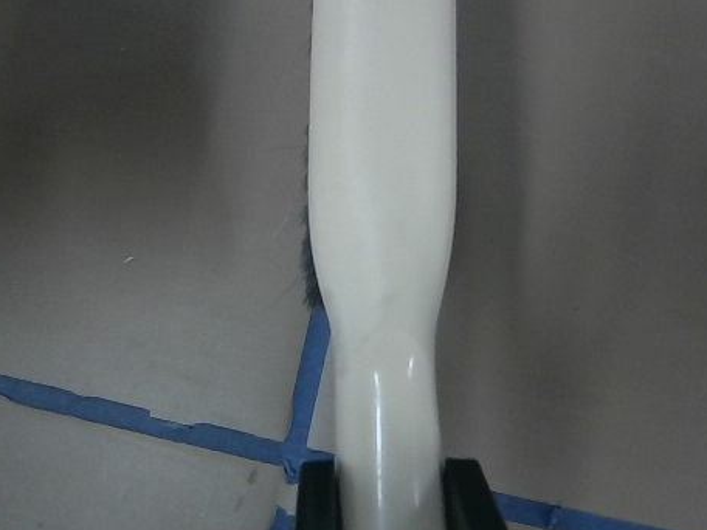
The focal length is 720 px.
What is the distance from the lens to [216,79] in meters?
0.30

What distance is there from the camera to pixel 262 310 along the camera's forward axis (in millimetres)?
298

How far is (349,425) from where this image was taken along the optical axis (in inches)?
6.21

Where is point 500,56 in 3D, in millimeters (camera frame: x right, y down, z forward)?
(62, -88, 303)

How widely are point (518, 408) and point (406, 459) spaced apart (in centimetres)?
15.4

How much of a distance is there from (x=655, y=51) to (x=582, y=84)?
3.4 cm

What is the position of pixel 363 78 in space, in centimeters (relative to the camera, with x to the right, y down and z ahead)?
(0.2, -4.4, 17.0)

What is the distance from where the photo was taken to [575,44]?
30.3 cm

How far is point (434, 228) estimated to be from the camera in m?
0.17

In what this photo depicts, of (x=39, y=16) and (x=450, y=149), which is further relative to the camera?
(x=39, y=16)

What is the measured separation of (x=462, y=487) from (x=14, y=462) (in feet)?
0.73

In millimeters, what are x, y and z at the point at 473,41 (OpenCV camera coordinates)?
(51, -94, 303)

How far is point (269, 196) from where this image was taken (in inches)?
11.81

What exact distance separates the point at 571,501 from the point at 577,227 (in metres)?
0.11

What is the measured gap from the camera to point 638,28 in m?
0.30

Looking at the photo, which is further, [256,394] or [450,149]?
[256,394]

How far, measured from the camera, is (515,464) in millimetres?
295

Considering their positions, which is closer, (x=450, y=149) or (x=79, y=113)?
(x=450, y=149)

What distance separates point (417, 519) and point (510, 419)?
0.507 feet

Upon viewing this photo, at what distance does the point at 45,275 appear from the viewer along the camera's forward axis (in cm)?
29.9
